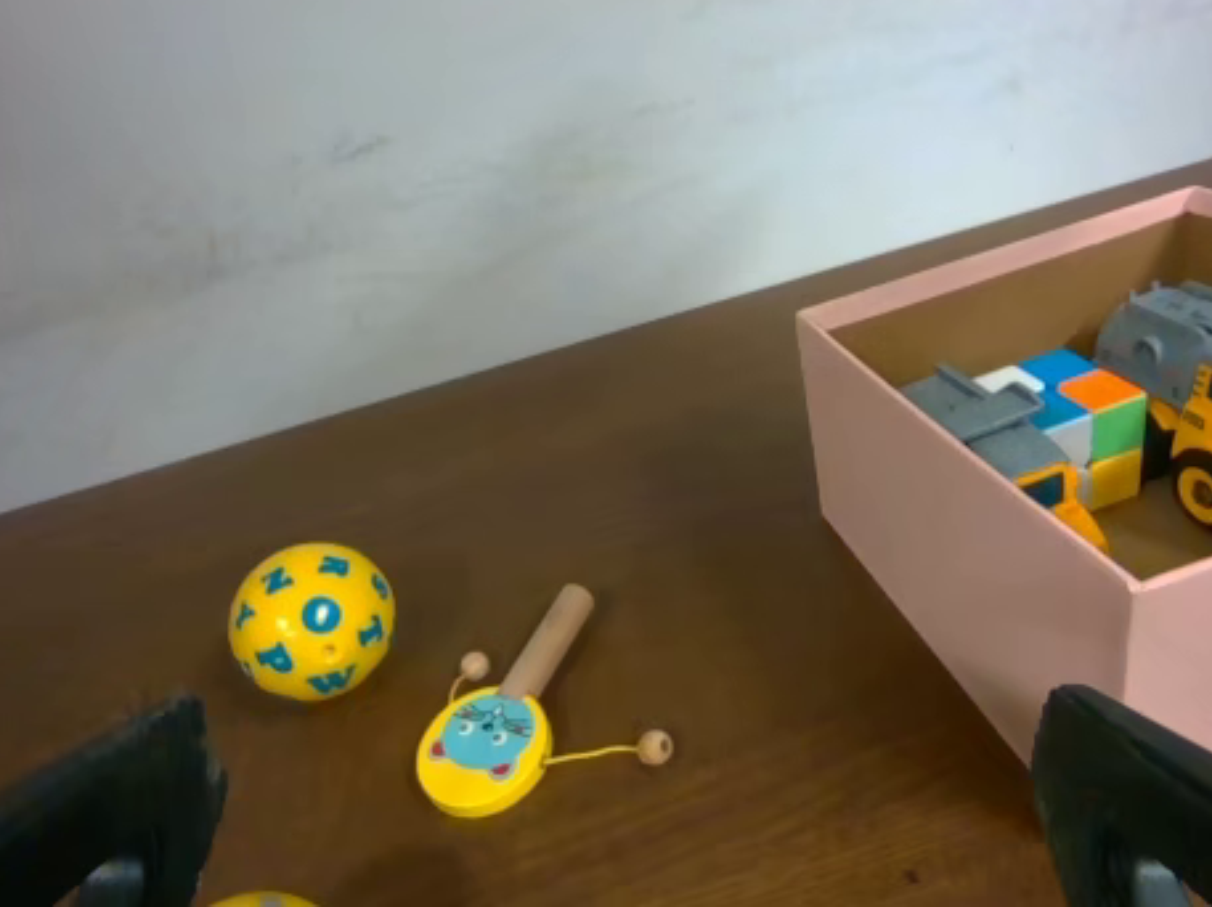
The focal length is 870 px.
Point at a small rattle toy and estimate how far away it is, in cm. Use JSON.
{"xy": [486, 743], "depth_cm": 31.3}
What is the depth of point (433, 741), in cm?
32.0
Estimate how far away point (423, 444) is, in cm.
55.0
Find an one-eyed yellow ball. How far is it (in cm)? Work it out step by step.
Location: (316, 600)
Endpoints: (253, 680), (369, 563)
Apparent size = sqrt((369 - 253)**2 + (680 - 563)**2) = 165 px
Real size ~ 6.2 cm
Distance from the camera = focal length * real size / apparent size = 870 * 6.2 / 165 = 32.7 cm
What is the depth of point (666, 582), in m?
0.383
